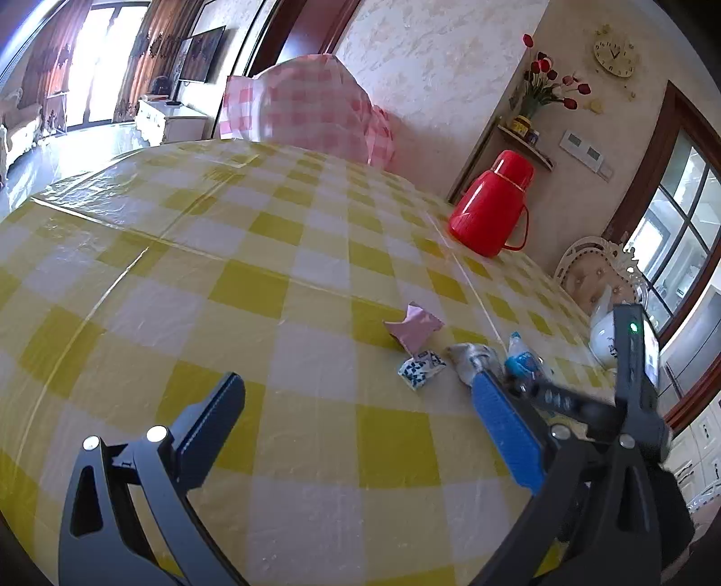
what is distance of the spot at [431, 66] to the camera
No need to be exact. Reply in plain English.
=> Its depth is about 91 centimeters.
What's the distance to the spot at [593, 220] from the camera position? No need to be exact. Reply in plain English.
=> Roughly 99 centimeters from the viewpoint.
For the log: distance between the spot at [162, 336] and the spot at [321, 519]? No need to be exact. Reply in plain English.
=> 14 centimeters or so.
What's farther from the viewpoint: the spot at [194, 252] or the spot at [162, 336]? Reply in plain English.
=> It's the spot at [194, 252].
please estimate depth for the spot at [580, 233]
No need to be exact. Reply in plain English.
=> The spot at [580, 233] sits about 105 centimeters away.
